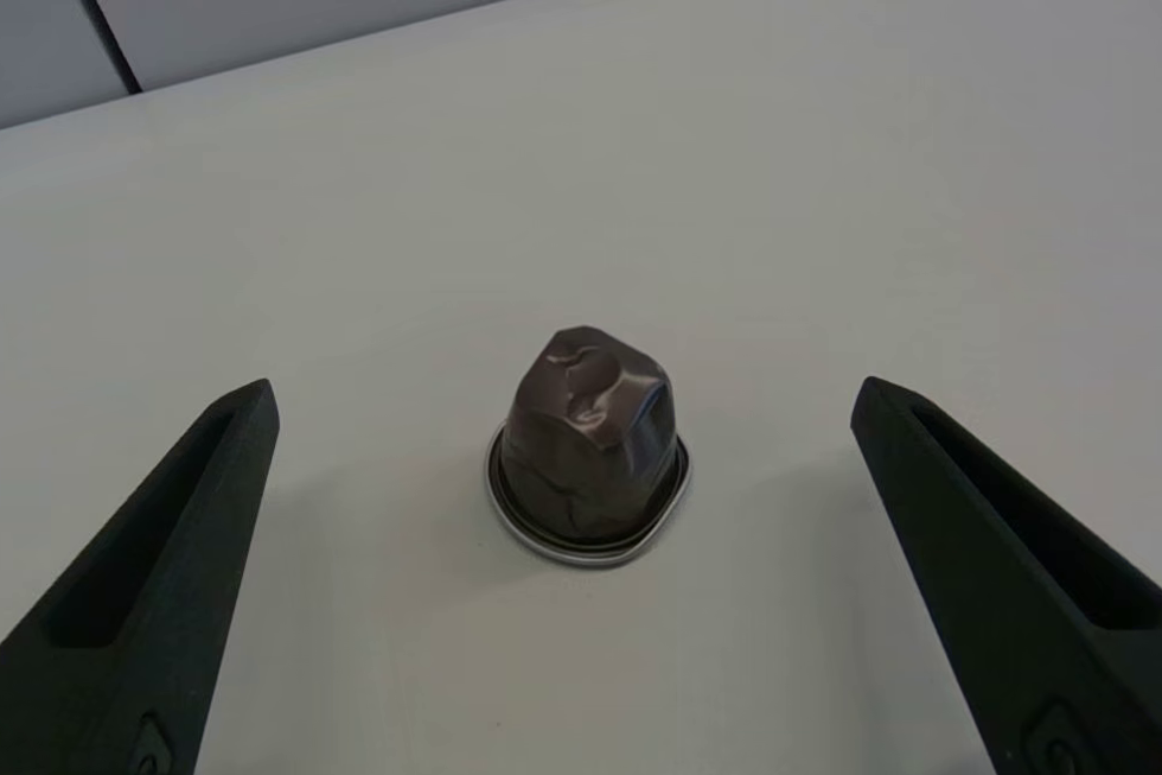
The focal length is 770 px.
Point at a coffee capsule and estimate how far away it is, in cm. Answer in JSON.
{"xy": [591, 457], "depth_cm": 11.9}
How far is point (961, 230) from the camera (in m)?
0.18
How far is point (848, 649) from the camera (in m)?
0.12
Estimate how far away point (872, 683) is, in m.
0.12
